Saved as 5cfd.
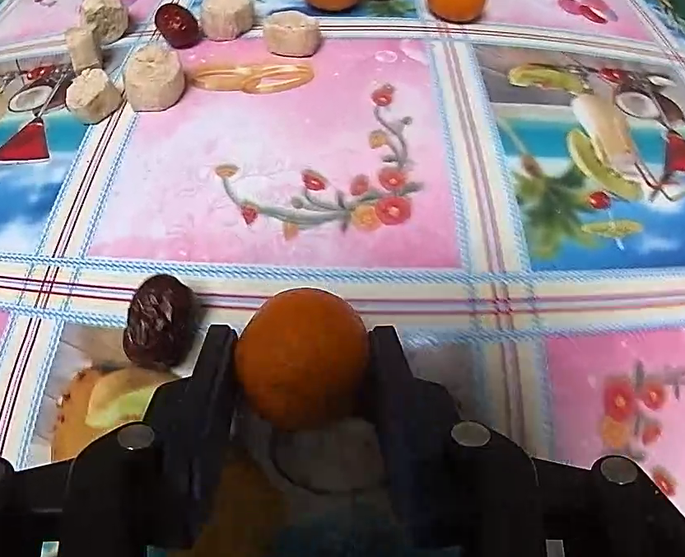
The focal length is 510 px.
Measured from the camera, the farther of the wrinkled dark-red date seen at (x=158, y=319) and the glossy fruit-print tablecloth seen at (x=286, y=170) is the glossy fruit-print tablecloth.
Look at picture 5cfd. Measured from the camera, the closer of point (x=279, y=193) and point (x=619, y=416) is point (x=619, y=416).
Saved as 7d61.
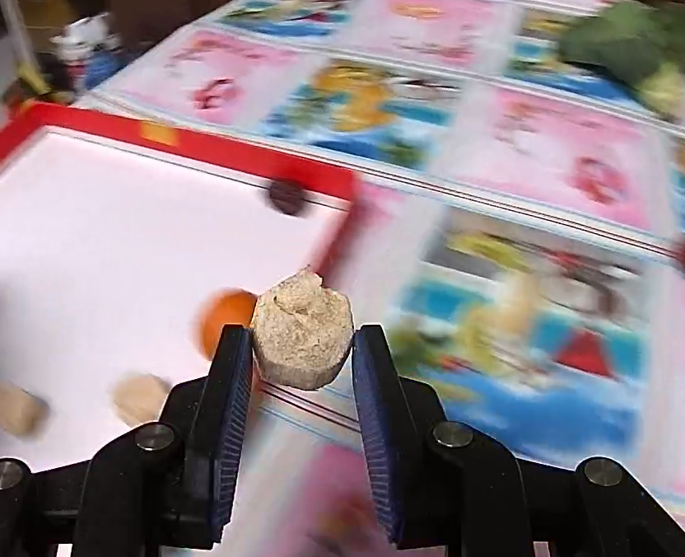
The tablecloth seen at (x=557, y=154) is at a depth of 31 cm.
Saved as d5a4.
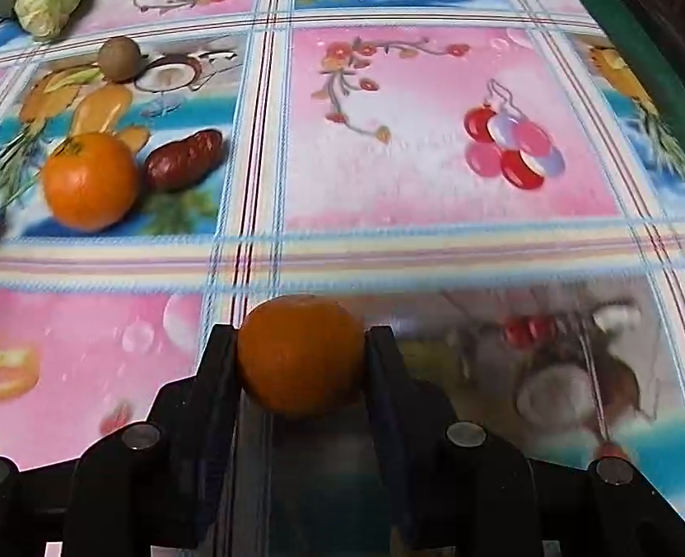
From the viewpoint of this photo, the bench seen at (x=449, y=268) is 16 cm away.
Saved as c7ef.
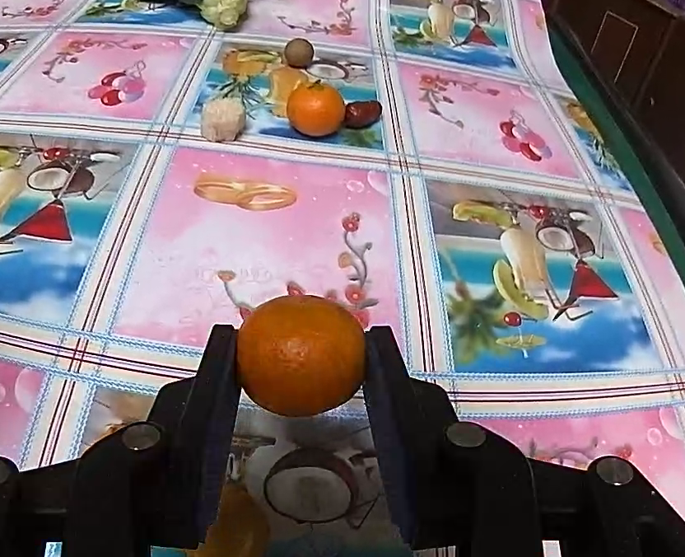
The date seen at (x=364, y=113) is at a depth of 31 cm.
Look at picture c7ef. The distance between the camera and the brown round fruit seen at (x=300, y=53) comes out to 35 cm.
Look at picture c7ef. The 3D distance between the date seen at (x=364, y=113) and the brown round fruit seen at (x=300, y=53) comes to 8 cm.
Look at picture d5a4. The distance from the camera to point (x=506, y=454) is 7 cm.
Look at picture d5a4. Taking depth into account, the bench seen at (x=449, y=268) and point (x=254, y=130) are 9 cm apart.
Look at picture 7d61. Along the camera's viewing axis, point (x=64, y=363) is 21 cm out.
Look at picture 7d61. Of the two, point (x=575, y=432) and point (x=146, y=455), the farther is point (x=575, y=432).
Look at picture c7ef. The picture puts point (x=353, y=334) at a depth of 11 cm.
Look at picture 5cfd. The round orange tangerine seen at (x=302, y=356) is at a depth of 10 cm.
